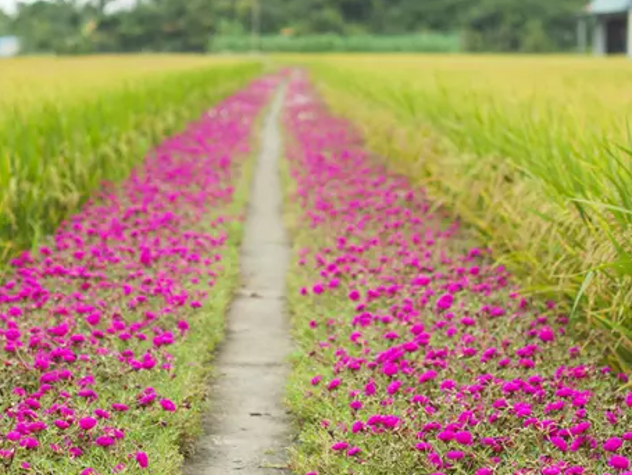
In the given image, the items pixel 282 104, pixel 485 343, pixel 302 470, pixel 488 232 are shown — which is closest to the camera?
pixel 302 470

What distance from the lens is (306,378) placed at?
4672 millimetres

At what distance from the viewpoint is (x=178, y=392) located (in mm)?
4399

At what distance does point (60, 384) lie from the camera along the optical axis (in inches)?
169

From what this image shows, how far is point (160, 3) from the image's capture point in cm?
7710

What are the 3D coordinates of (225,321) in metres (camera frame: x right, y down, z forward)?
(-0.50, 0.46, 5.93)

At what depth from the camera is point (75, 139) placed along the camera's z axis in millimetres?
8667

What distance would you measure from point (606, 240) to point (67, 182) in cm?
452

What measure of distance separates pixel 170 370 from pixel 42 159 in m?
3.60

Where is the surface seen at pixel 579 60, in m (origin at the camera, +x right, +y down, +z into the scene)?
(7.81, -5.24, 32.24)

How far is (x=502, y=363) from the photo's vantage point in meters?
4.56

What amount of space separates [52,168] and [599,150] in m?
4.04

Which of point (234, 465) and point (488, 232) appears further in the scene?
point (488, 232)

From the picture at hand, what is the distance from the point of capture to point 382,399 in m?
4.21

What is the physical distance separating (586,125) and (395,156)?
4852 mm

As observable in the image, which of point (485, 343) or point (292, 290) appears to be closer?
point (485, 343)

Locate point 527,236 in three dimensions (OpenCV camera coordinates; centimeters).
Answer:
(113, 0, 581)

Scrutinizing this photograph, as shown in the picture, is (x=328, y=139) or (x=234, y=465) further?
(x=328, y=139)

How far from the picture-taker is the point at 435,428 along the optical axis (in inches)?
149

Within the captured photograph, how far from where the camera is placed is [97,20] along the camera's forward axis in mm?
76098

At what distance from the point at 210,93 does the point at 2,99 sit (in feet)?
48.0

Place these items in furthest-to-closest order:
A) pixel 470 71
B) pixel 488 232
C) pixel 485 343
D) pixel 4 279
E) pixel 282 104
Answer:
1. pixel 282 104
2. pixel 470 71
3. pixel 488 232
4. pixel 4 279
5. pixel 485 343

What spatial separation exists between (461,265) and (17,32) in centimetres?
7607
